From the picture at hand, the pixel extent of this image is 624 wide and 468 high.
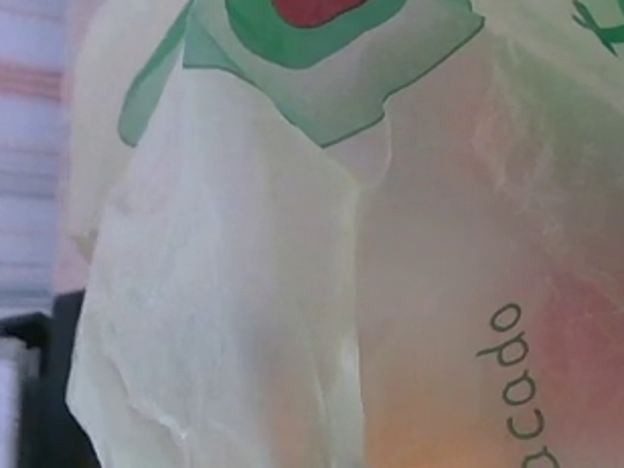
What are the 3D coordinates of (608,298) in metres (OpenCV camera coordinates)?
(0.071, 0.015, 0.187)

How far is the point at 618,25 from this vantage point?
0.599ft

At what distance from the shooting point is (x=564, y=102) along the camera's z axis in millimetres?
185

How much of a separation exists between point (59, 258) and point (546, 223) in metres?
0.707

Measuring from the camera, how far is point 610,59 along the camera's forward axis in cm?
18.3

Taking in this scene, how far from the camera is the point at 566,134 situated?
0.606 ft

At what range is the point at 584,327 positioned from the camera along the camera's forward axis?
18.6 centimetres

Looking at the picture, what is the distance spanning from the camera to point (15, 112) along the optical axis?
829 mm

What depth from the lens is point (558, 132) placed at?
0.185 metres

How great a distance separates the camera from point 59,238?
84.0 cm

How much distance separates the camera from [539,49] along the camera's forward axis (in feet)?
0.605

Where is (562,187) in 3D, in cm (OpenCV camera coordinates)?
(5.9, -1.1, 18.5)

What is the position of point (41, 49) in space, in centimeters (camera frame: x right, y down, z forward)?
(-28.1, -19.2, 84.1)
